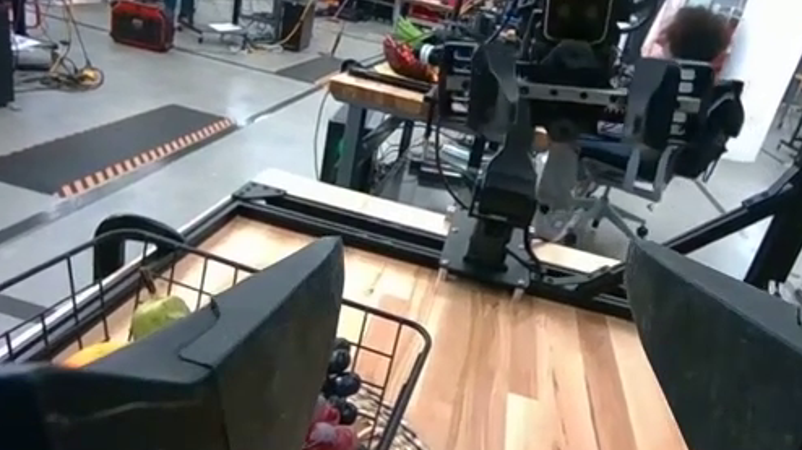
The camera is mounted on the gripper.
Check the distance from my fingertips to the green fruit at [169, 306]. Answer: It's 12.2 inches.
